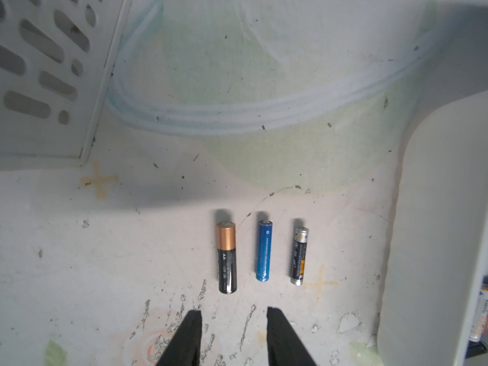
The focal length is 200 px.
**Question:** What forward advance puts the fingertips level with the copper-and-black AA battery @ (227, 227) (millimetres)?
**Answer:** Around 56 millimetres forward.

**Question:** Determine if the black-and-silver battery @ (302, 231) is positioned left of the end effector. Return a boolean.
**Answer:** False

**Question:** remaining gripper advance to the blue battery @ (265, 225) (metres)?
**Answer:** Approximately 0.061 metres.

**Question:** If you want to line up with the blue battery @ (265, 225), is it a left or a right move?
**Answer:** For the blue battery @ (265, 225), it's right.

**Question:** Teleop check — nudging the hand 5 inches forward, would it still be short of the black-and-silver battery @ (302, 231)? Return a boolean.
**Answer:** False

